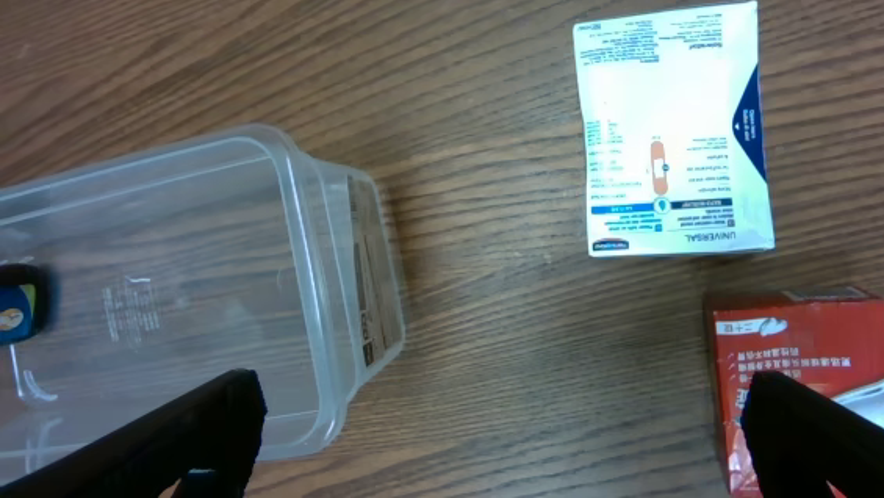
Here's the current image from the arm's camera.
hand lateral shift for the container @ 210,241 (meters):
left 0.184
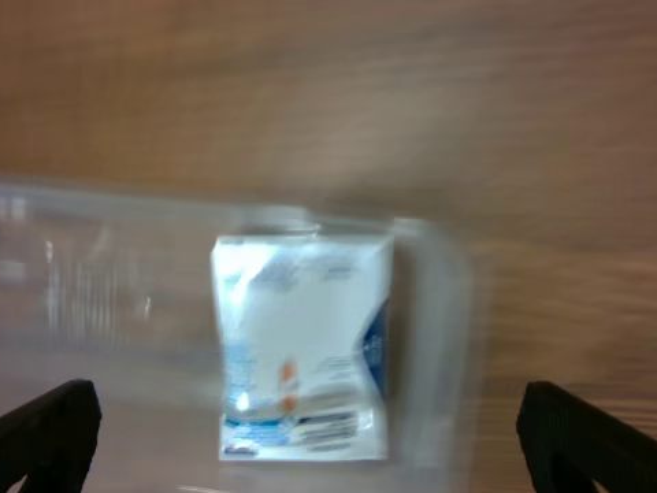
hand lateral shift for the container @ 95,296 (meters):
left 0.126
